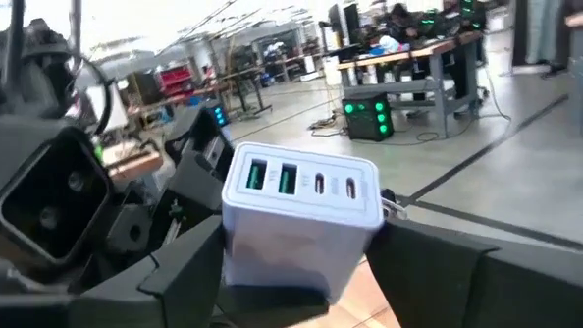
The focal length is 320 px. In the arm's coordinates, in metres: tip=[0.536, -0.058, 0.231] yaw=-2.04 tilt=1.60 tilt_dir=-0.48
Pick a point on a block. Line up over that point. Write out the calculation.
Block: at (297, 231)
Spot straight below the gripper: (299, 231)
Gap right in the picture ≈ 0.001 m
Gap up in the picture ≈ -0.017 m
Picture right, in the arm's axes = (cos(yaw), sin(yaw)) = (cos(-2.04), sin(-2.04)) = (-0.452, -0.892)
Picture up, in the arm's axes = (-sin(yaw), cos(yaw)) = (0.892, -0.452)
Move = gap right × picture right + gap up × picture up = 0.001 × (-0.452, -0.892) + (-0.017) × (0.892, -0.452) = (-0.016, 0.007) m
Target = tip + move = (0.536, -0.058) + (-0.016, 0.007) = (0.520, -0.051) m
Length of the move = √((-0.016)² + 0.007²) = 0.017 m
Lined up to begin with (within 0.02 m)? 0.017 < 0.02, so yes
